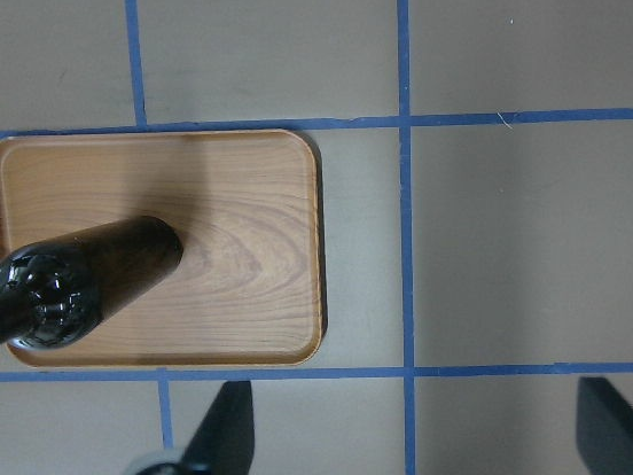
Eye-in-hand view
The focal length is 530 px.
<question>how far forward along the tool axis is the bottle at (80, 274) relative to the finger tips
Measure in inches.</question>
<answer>The bottle at (80, 274): 7.5 in.</answer>
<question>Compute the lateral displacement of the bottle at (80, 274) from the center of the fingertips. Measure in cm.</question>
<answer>From here, 20.5 cm left.</answer>
